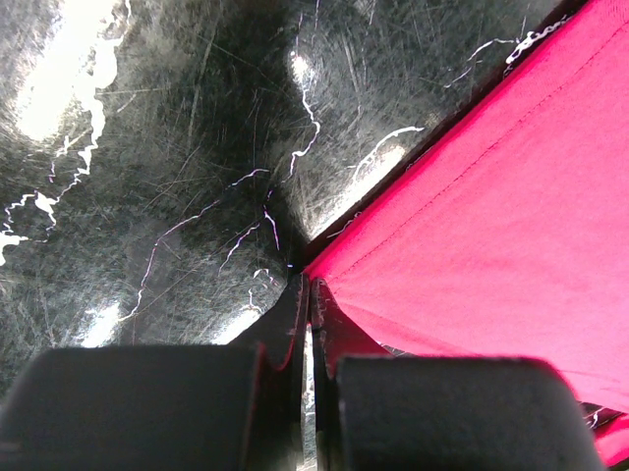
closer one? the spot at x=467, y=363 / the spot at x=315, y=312 The spot at x=467, y=363 is in front.
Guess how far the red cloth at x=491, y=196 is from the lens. Roughly 14.2 centimetres.
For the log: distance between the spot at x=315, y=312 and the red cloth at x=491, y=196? I'd say 8.1 centimetres.
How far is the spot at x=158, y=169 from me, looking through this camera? Its depth is about 11.1 centimetres.
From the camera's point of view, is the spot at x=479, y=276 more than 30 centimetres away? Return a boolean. false
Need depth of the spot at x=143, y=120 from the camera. Maybe 10.1 centimetres.
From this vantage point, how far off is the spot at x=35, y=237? Roughly 11.5 centimetres from the viewpoint.
